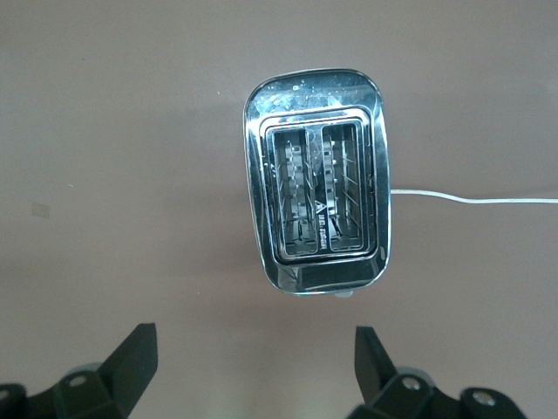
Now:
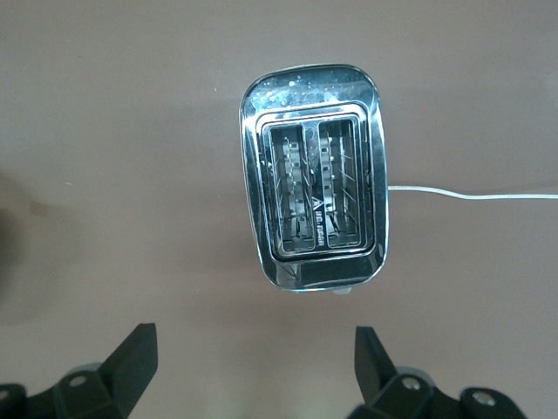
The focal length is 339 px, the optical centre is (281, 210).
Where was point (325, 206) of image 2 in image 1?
[328, 209]
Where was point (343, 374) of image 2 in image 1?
[344, 377]
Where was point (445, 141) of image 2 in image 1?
[447, 145]
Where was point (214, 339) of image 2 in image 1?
[215, 341]
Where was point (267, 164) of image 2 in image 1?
[270, 167]
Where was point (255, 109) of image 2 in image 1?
[258, 113]
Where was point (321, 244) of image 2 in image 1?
[323, 248]
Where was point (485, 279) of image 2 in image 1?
[486, 283]
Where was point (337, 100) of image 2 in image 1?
[341, 105]
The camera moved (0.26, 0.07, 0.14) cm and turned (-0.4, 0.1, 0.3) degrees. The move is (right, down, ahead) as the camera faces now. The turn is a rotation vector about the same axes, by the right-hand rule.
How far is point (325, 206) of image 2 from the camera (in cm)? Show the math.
Match in image 1: (328, 209)
Lens distortion: small
Without the rotation = (328, 209) rotated by (0.4, -0.1, -0.3) degrees = (327, 206)
Disparity in x = 327 - 325 = 2 px, too small to triangulate
Depth by eye ~ 37.3 cm
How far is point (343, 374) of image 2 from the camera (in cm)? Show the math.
Match in image 1: (344, 377)
Lens distortion: small
Without the rotation = (344, 377) rotated by (0.4, -0.1, -0.3) degrees = (344, 374)
Disparity in x = 344 - 343 = 1 px, too small to triangulate
Depth by eye ~ 62.8 cm
